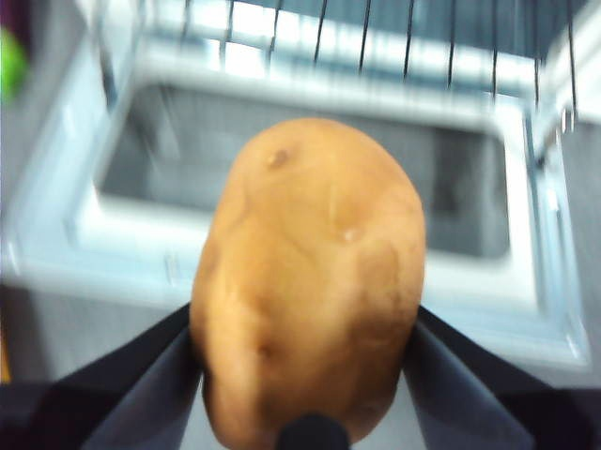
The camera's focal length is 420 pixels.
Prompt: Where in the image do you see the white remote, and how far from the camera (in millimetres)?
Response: Not in view.

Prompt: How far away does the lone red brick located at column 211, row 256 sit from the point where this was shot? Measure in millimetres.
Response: Lone red brick not visible.

Prompt: Locate the potato with one point.
Response: column 311, row 281

